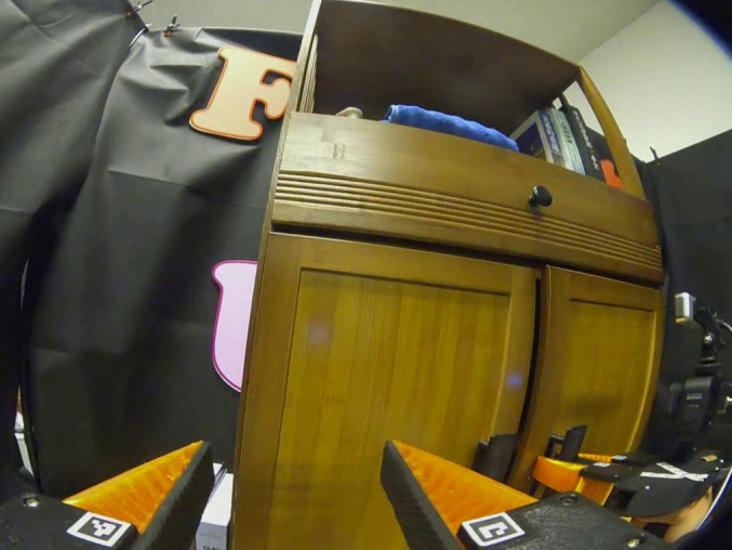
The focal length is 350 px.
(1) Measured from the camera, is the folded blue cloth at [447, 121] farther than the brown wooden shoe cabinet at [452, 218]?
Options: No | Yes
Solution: Yes
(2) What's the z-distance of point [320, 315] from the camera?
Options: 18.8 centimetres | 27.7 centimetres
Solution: 27.7 centimetres
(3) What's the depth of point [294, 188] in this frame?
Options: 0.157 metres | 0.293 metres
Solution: 0.293 metres
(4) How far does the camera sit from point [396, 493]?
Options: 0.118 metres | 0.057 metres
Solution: 0.118 metres
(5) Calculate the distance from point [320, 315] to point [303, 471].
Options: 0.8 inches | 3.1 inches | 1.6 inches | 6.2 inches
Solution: 6.2 inches
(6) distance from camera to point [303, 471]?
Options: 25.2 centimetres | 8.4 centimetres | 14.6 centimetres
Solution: 25.2 centimetres
